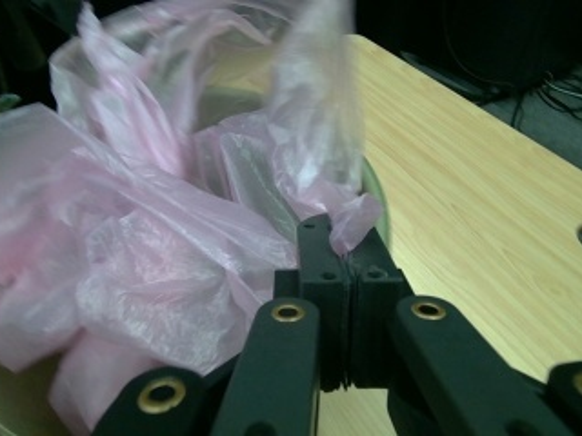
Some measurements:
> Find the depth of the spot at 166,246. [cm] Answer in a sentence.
In this image, the depth of the spot at 166,246 is roughly 16.1 cm.
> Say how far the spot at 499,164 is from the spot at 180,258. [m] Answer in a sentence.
A straight line from the spot at 499,164 to the spot at 180,258 would be 0.467 m long.
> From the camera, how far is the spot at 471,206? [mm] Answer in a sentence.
The spot at 471,206 lies at roughly 450 mm from the camera.
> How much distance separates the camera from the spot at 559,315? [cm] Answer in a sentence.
Looking through the camera, the spot at 559,315 is about 35.7 cm away.
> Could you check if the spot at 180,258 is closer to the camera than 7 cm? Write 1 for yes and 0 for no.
0
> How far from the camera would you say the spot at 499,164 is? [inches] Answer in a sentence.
Relative to the camera, the spot at 499,164 sits at a depth of 19.5 in.
